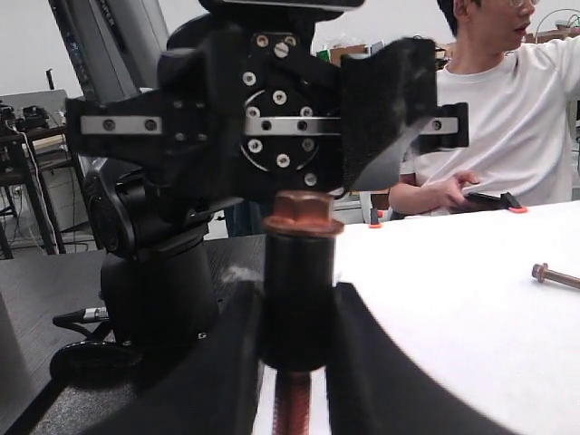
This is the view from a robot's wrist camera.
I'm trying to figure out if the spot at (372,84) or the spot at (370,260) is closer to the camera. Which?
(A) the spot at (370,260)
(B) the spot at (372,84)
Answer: (B)
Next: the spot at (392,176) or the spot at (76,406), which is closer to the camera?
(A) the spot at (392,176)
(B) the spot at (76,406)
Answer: (A)
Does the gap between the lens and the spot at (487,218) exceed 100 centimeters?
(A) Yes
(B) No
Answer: (B)
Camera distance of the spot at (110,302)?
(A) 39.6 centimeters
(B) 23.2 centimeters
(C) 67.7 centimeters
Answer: (A)
